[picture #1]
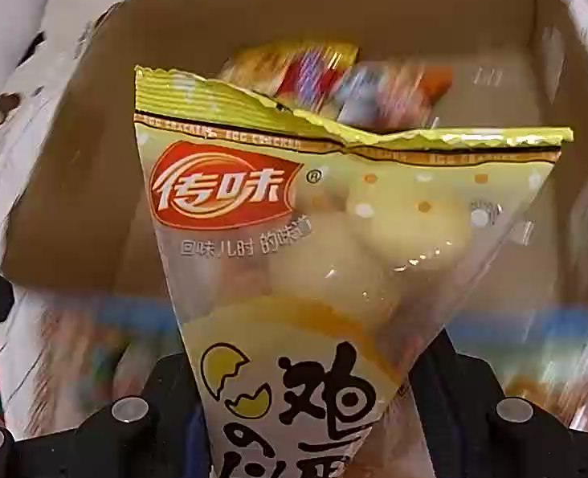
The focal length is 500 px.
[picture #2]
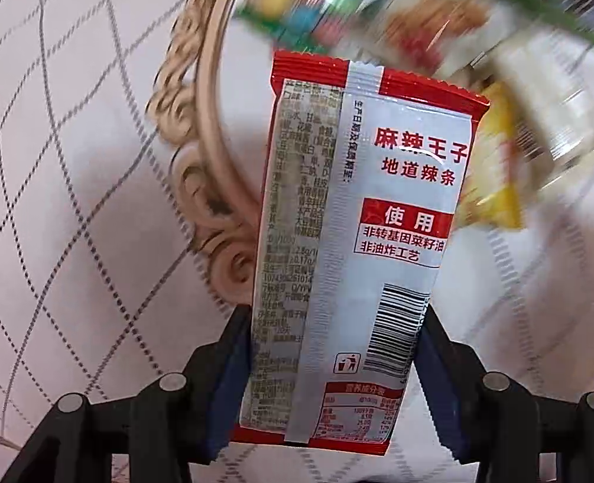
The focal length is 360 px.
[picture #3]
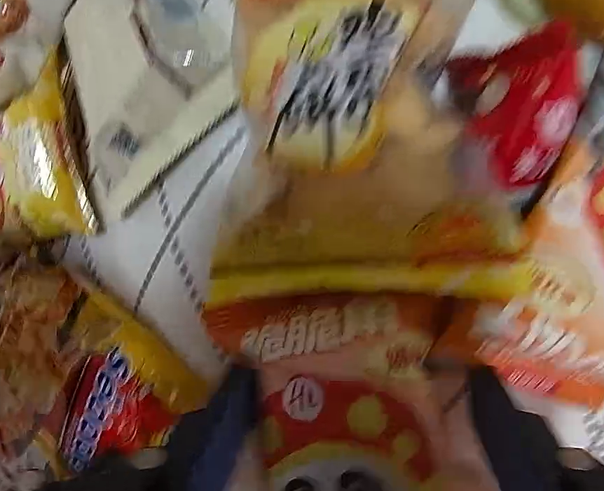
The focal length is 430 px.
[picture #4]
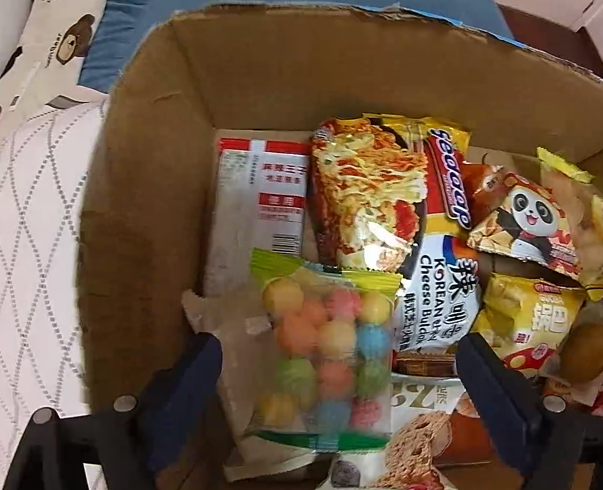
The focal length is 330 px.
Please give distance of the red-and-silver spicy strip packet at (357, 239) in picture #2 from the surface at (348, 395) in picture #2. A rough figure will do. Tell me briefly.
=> 0.05 m or so.
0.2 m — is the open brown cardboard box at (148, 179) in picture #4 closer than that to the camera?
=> yep
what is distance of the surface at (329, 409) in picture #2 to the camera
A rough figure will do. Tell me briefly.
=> I'd estimate 0.10 m.
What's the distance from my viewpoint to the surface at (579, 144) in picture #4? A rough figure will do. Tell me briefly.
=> Depth: 0.18 m.
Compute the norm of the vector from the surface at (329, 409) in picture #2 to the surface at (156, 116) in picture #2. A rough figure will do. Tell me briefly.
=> About 0.17 m, straight-line.
